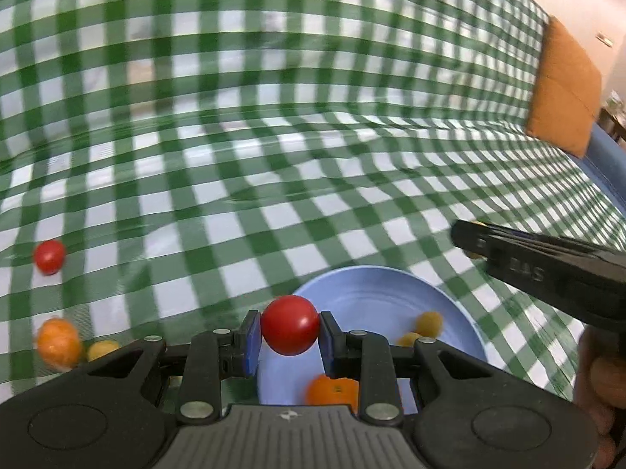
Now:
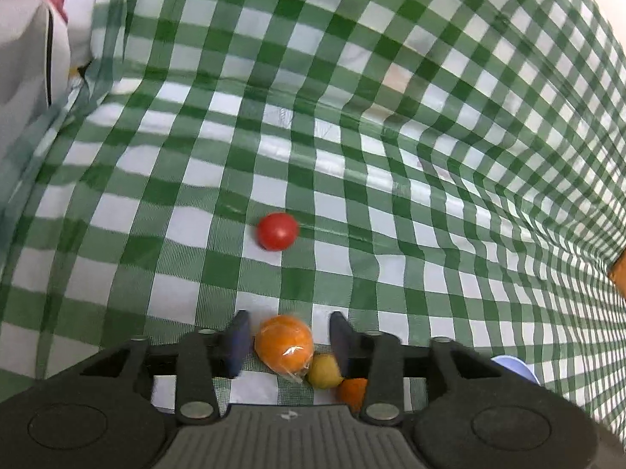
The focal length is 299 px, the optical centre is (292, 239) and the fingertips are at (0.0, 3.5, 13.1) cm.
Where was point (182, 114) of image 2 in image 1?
out of view
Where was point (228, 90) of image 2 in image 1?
[22, 163]
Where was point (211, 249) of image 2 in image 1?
[11, 293]
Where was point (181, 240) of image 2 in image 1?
out of view
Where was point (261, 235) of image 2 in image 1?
[39, 266]
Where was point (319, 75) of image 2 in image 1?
[75, 111]
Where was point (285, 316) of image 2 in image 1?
[50, 321]
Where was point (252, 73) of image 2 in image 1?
[30, 141]
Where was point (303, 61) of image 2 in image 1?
[58, 109]
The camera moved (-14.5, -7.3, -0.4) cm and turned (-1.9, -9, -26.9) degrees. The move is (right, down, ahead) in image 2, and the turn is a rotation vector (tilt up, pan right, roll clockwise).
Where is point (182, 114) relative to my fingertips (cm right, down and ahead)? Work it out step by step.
Same point in image 1: out of view, so can't triangulate
Depth by eye ≈ 25.7 cm
Right of the camera ≈ -10.6 cm
Down from the camera ≈ -12.1 cm
From the fingertips = (right, down, depth) - fingertips = (-10.6, -12.1, 25.7) - (0.0, 3.5, 13.1) = (-10.6, -15.6, 12.6) cm
Between the fingers? no
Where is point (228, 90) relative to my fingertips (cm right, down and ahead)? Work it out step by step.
Same point in image 1: (22, 163)
Lens distortion: too large to triangulate
Depth by eye ≈ 28.6 cm
Right of the camera ≈ -6.9 cm
Down from the camera ≈ -16.0 cm
From the fingertips = (right, down, depth) - fingertips = (-6.9, -16.0, 28.6) - (0.0, 3.5, 13.1) = (-6.9, -19.5, 15.5) cm
Between the fingers? no
